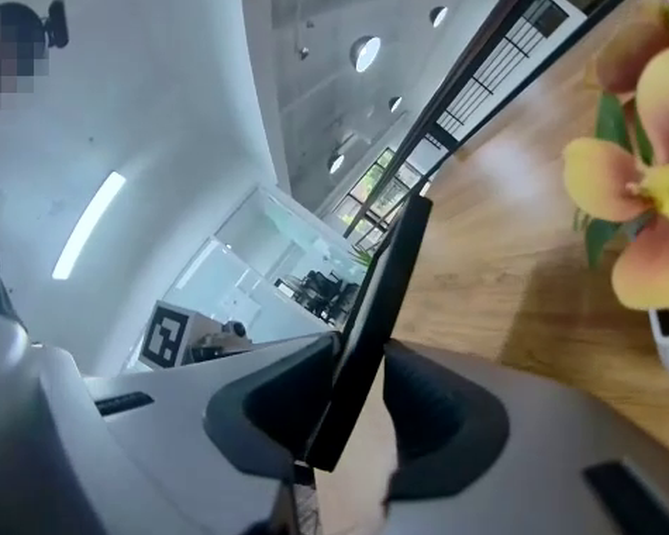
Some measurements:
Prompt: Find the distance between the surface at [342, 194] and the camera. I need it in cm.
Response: 512.6 centimeters

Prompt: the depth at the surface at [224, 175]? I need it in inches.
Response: 102.3 inches

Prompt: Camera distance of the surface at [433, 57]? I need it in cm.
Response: 335.5 centimeters

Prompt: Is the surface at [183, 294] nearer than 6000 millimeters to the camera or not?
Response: yes

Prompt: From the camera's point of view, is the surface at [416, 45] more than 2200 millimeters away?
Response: yes

